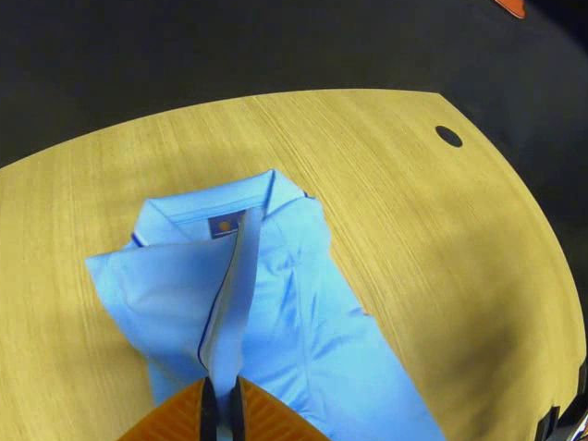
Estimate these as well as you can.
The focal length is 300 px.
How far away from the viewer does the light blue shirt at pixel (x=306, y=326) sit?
230 mm.
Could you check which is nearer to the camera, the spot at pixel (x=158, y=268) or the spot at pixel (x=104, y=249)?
The spot at pixel (x=158, y=268).
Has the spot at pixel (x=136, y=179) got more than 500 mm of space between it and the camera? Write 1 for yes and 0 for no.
0
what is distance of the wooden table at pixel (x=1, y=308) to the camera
183 mm.
